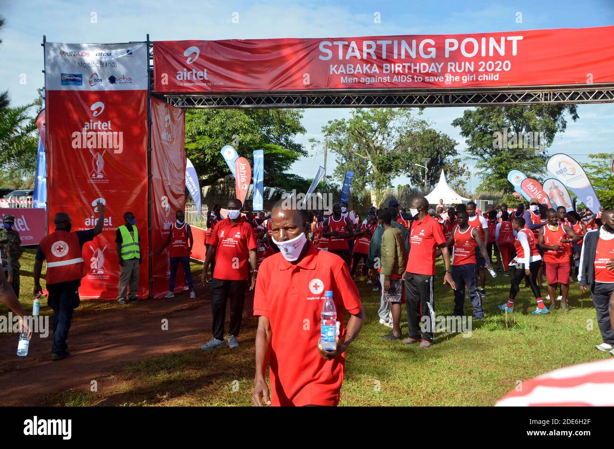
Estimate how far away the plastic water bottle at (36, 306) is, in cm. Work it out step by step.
Edge pixels: (37, 295), (35, 316)
Real span ≈ 36.4 cm
Span in the image = sqrt((37 - 35)^2 + (316 - 295)^2) = 21 px
Focal length ≈ 510 px
Depth = focal length * real span / span in the image = 510 * 36.4 / 21 = 884.0 cm
